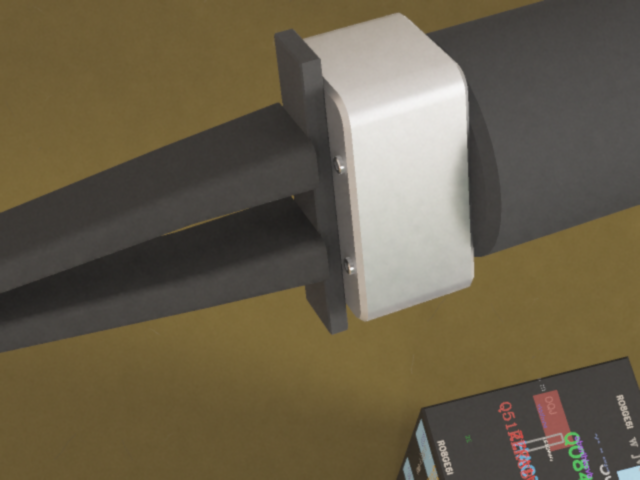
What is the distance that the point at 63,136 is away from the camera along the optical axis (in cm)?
60.3

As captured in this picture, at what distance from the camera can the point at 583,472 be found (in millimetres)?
420

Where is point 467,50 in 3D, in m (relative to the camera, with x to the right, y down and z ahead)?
(0.041, -0.052, 0.391)

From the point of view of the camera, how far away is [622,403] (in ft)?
1.404

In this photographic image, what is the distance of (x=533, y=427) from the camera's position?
425mm

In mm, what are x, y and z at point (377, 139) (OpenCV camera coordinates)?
(15, -26, 373)

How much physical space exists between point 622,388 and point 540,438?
0.099 ft

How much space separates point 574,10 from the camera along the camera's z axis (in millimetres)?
404

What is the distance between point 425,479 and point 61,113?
24.8cm

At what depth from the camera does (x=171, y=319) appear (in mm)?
576

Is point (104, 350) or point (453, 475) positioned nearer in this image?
point (453, 475)

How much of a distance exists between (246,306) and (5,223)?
21.2 centimetres

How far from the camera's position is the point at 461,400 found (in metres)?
0.427

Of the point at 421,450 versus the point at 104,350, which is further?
the point at 104,350

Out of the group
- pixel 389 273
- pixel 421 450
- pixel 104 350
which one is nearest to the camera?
pixel 389 273

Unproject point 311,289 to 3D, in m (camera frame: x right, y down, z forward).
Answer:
(-0.003, 0.015, 0.426)

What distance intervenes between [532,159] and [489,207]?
0.058 feet

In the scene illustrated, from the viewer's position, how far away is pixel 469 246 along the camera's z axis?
40.6 cm

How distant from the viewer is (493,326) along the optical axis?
1.893 ft

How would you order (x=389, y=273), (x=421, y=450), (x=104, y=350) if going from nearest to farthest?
(x=389, y=273) < (x=421, y=450) < (x=104, y=350)

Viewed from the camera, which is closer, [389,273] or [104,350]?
[389,273]

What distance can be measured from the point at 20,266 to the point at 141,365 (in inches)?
8.26

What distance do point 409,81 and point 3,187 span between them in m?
0.272
